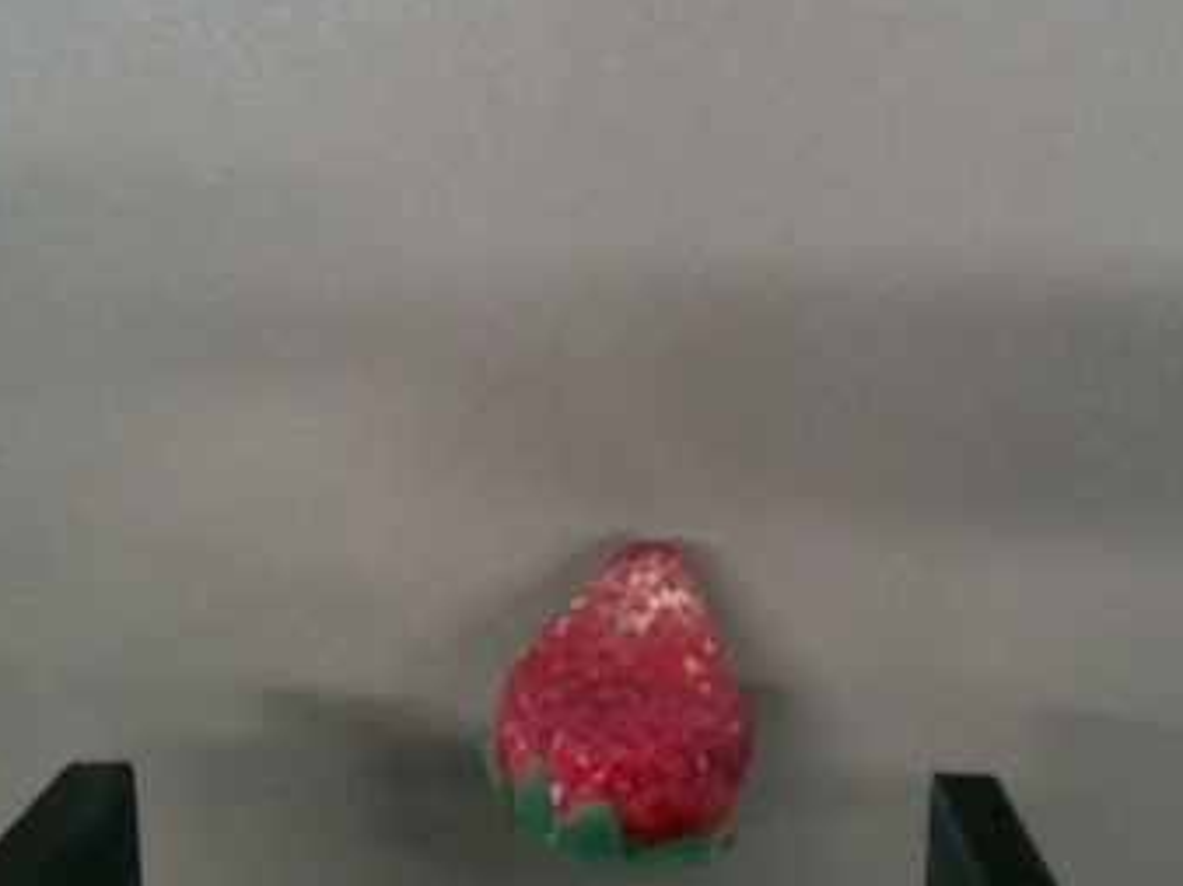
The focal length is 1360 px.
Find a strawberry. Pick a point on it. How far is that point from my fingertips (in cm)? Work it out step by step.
Where the fingertips would meet: pixel (545, 800), depth ≈ 16.4 cm
Strawberry: pixel (621, 723), depth ≈ 15.1 cm
Ahead = object depth − fingertip depth = 15.1 − 16.4 = -1.3 cm
Right of the fingertips ≈ 0.9 cm
Down from the fingertips ≈ -1.3 cm
Straight-line distance = √(ahead² + right² + down²) = √((-1.3)² + 0.9² + (-1.3)²) = 2.0 cm
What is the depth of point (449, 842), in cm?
18.0
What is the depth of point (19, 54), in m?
0.166
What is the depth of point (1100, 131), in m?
0.162
